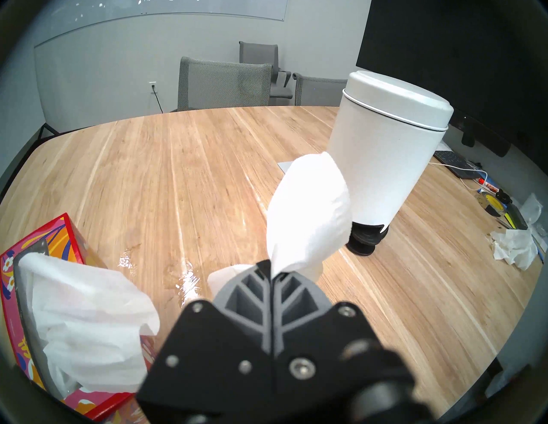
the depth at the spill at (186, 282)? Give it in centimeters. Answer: Roughly 29.9 cm from the viewpoint.
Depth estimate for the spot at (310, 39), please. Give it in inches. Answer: About 90.2 in.
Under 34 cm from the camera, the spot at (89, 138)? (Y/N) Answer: N
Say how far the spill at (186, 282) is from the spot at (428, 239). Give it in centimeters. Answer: About 49.1 cm.
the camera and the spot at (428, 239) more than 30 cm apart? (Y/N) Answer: Y
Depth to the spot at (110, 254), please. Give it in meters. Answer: The spot at (110, 254) sits about 0.310 m away.
